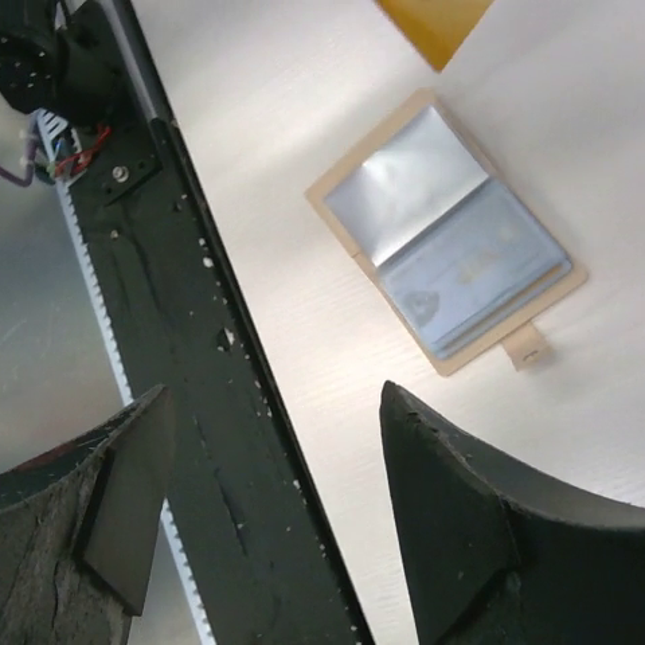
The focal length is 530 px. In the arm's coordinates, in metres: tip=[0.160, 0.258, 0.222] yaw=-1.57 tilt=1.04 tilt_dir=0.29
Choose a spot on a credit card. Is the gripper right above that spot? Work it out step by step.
Credit card: pixel (473, 269)
Spot straight below the gripper: (425, 387)
Error right in the image ≈ 0.033 m
Error up in the image ≈ 0.072 m
Image right, in the arm's axes = (cos(yaw), sin(yaw)) = (cos(-1.57), sin(-1.57)) = (0.001, -1.000)
Image up, in the arm's axes = (-sin(yaw), cos(yaw)) = (1.000, 0.001)
Move = error right × image right + error up × image up = 0.033 × (0.001, -1.000) + 0.072 × (1.000, 0.001) = (0.072, -0.033) m
Target = tip + move = (0.160, 0.258) + (0.072, -0.033) = (0.232, 0.225) m
Distance to move = √(0.072² + (-0.033)²) = 0.079 m
Lined up (within 0.02 m)? 0.079 ≥ 0.02, so no
